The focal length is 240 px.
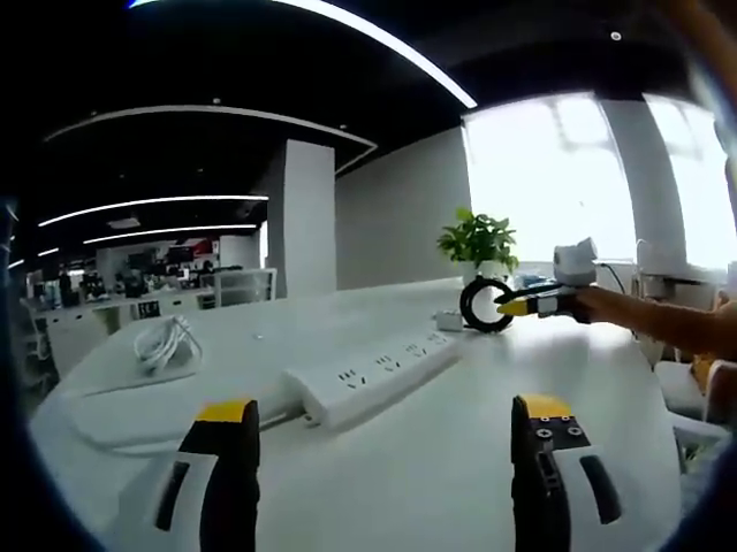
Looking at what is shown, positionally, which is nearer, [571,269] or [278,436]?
[278,436]

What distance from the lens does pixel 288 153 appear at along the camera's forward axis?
2.29 m

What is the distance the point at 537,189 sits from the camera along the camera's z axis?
178.7 cm

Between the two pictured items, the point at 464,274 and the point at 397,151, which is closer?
the point at 464,274

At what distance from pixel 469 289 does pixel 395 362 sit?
0.22 meters

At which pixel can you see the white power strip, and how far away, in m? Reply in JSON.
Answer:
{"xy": [371, 376], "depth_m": 0.207}

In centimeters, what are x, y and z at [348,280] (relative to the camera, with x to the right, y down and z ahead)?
(-46.3, -12.7, 360.0)

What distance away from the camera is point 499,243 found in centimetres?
90.4

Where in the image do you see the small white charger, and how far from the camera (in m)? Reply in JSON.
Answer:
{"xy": [448, 321], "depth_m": 0.421}

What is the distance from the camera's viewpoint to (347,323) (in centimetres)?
49.7

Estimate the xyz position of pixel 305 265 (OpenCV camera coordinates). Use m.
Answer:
(-0.795, -0.253, 2.534)

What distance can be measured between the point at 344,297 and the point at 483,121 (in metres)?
2.52

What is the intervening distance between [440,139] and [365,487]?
2.99 meters

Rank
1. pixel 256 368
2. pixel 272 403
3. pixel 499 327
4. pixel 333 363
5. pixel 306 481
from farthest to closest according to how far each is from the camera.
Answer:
1. pixel 499 327
2. pixel 256 368
3. pixel 333 363
4. pixel 272 403
5. pixel 306 481

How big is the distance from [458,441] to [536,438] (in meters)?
0.10

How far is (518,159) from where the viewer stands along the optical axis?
1.86 m

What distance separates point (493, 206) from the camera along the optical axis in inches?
84.36

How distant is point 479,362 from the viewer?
27.2 cm

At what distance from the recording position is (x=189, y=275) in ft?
10.43
